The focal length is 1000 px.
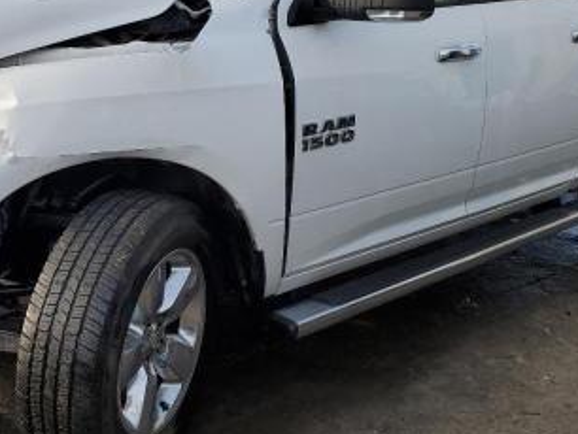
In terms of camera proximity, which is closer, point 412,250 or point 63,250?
point 63,250

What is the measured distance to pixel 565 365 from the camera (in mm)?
4311

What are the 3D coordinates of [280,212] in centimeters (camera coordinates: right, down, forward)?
(-3, -2, 330)

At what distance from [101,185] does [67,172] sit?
0.13 meters

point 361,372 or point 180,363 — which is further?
point 361,372

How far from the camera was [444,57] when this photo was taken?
3877 mm

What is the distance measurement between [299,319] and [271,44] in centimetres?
90

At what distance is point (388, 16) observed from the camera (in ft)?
10.7

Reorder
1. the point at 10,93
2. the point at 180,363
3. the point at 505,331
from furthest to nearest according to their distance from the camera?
the point at 505,331
the point at 180,363
the point at 10,93

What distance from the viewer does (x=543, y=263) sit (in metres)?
5.74

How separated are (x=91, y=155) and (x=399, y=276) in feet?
5.00

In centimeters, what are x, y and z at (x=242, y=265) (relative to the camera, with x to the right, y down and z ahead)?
(-15, 16, 331)

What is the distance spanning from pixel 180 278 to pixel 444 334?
1811 mm

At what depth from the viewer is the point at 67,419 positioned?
2.74 m

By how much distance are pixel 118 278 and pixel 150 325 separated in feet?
0.97

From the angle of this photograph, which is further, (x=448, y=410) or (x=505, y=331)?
(x=505, y=331)

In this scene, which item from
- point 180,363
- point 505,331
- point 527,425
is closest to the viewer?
point 180,363

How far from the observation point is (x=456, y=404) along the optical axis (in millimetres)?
3852

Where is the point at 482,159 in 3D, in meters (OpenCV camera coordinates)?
(0.81, -0.25, 4.29)

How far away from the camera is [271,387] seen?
152 inches

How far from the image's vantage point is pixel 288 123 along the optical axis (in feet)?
10.6

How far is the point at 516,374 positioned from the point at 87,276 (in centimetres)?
210

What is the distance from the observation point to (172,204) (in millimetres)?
2947
